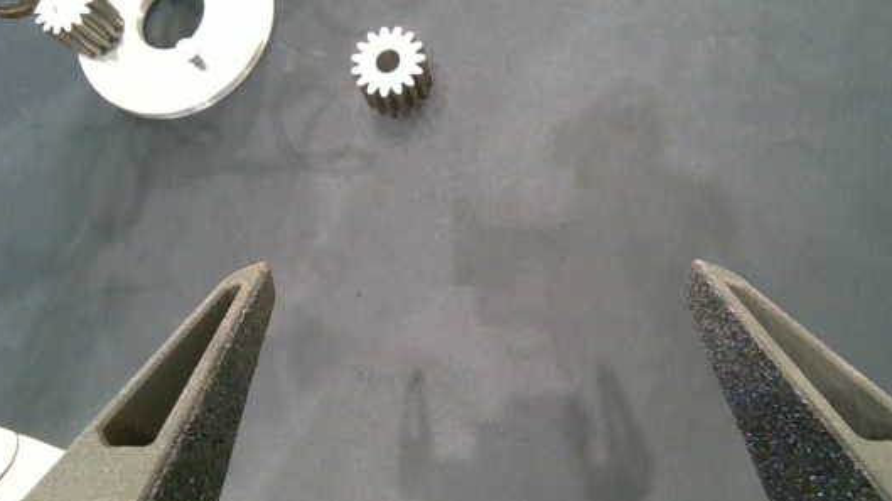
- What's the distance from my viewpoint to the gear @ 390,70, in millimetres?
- It's roughly 312 millimetres from the lens.
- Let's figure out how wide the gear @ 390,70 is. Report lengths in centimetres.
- I'd say 4.0 centimetres.
